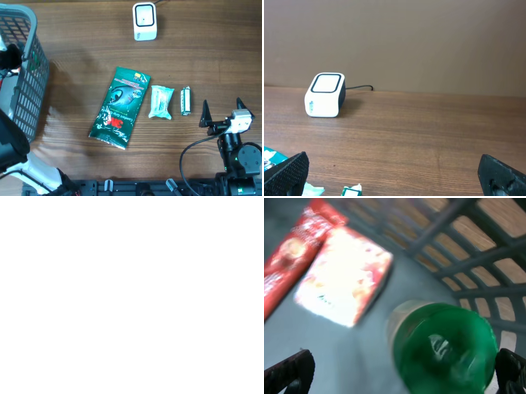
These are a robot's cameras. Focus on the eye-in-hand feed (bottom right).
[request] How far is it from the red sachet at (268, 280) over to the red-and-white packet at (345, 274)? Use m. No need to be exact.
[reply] 0.06 m
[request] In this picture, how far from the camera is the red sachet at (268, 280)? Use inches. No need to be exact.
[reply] 6 in
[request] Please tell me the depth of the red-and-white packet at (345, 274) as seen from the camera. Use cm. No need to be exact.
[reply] 16 cm
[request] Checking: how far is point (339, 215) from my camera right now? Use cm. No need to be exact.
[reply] 17 cm
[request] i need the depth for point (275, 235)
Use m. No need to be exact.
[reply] 0.16 m
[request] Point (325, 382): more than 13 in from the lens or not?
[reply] no
